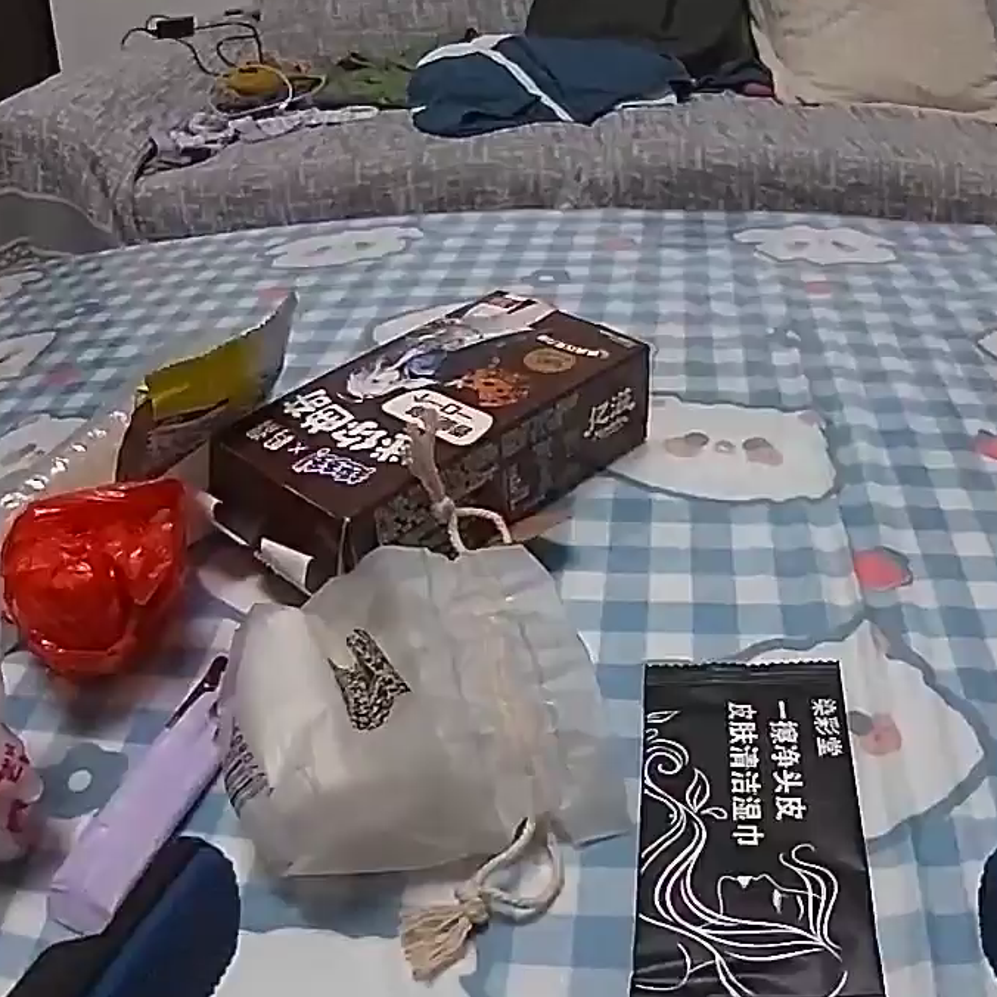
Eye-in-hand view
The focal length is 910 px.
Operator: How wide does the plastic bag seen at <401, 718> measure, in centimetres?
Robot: approximately 9.8 centimetres
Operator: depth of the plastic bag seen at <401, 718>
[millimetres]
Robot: approximately 217 millimetres
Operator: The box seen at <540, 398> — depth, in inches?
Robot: approximately 12.5 inches
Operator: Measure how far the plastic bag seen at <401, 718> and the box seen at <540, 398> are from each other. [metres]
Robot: approximately 0.145 metres
